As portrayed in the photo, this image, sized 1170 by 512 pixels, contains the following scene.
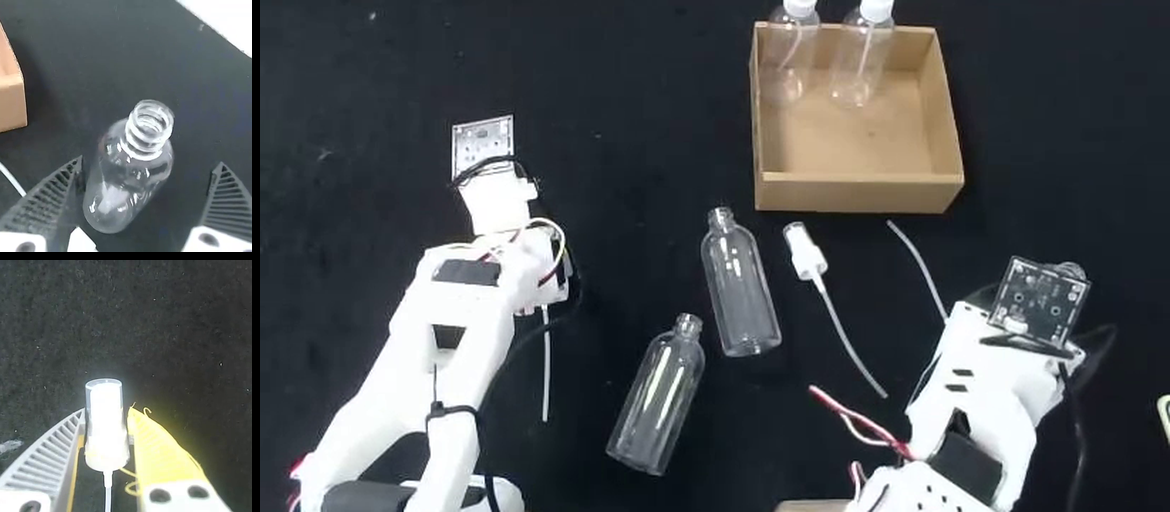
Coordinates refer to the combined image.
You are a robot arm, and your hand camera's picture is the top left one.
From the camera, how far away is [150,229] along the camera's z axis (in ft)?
0.598

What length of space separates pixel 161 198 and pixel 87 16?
10.23 inches

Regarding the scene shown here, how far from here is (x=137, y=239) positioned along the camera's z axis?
0.577 feet

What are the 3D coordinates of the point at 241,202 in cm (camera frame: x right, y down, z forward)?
(4.2, 2.8, 9.2)

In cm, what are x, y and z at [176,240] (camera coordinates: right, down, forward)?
(3.7, 8.5, 18.2)

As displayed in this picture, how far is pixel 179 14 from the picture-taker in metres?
0.381

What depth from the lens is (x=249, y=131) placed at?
0.266m

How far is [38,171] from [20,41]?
163mm

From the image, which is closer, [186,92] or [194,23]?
[186,92]

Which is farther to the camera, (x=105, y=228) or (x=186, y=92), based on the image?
(x=186, y=92)

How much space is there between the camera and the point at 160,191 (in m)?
0.203

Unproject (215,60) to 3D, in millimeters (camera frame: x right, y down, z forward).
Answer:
(120, -89, 332)

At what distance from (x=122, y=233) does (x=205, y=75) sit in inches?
8.54

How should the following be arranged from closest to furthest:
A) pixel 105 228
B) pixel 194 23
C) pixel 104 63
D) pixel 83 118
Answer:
pixel 105 228 < pixel 83 118 < pixel 104 63 < pixel 194 23

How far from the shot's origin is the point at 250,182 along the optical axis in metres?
0.228

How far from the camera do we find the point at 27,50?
25.9cm

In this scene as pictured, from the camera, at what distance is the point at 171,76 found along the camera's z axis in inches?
11.43

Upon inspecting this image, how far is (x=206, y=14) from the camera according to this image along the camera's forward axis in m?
0.433

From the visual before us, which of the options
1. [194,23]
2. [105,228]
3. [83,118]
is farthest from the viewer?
[194,23]

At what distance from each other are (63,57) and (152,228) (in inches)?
7.72

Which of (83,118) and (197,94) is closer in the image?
(83,118)

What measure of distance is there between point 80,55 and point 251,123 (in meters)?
0.205

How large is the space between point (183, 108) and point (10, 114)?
0.566 feet
